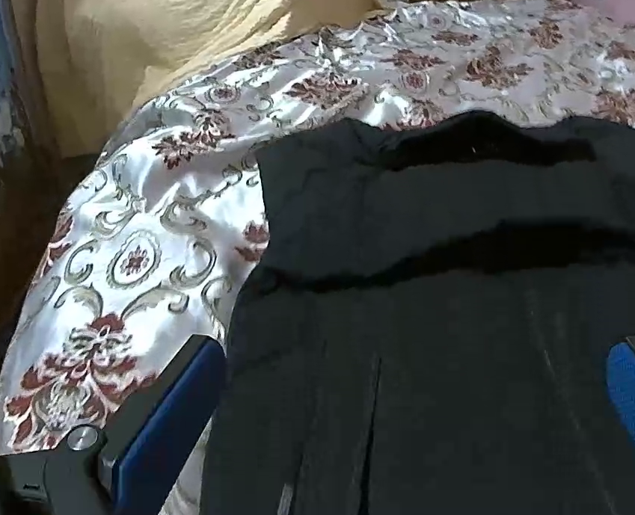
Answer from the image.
Operator: Checking: how far is the surface at (402, 503) from my camera right now, in centimeters? Leave out the unit.
Robot: 22.4
Operator: Measure the surface at (280, 39) to the surface at (256, 31), straight line. Measure in centimeters. Leave out the unit.
Robot: 7.4
Operator: Which has more distance from the camera: the surface at (344, 127) or the surface at (379, 259)?
Robot: surface at (344, 127)
